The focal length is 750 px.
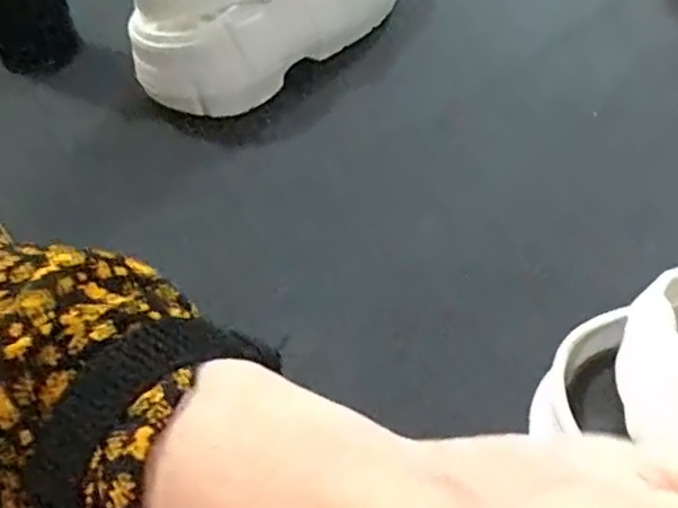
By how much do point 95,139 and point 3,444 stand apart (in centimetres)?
39.6

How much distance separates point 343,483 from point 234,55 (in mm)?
419

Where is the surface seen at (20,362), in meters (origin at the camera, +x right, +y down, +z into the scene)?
(-0.082, 0.028, 0.199)

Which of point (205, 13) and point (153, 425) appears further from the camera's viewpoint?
point (205, 13)

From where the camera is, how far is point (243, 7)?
0.507m

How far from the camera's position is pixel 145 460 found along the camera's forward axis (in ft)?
0.585

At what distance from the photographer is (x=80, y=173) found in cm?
58.2

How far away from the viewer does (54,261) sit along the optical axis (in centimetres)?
22.7

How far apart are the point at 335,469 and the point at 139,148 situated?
44.5 centimetres

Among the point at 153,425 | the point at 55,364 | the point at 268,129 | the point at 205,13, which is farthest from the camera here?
the point at 268,129

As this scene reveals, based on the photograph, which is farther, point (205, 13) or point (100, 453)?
point (205, 13)

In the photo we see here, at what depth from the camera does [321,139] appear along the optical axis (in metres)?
0.583

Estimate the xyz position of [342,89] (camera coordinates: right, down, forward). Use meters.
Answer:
(0.003, -0.128, 0.577)

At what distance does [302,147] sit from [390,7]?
0.143 meters

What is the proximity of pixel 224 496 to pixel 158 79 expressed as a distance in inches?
16.17

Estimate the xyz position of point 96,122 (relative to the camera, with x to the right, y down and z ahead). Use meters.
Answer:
(-0.178, -0.097, 0.557)

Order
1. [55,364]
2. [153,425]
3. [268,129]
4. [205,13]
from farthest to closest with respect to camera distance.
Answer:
1. [268,129]
2. [205,13]
3. [55,364]
4. [153,425]

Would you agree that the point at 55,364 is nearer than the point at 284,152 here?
Yes

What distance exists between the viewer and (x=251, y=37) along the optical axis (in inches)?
20.78

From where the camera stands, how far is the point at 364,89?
1.892ft

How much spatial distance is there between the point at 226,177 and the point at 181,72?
92 millimetres

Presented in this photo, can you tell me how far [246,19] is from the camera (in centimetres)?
51.5

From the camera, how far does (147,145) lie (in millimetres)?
573
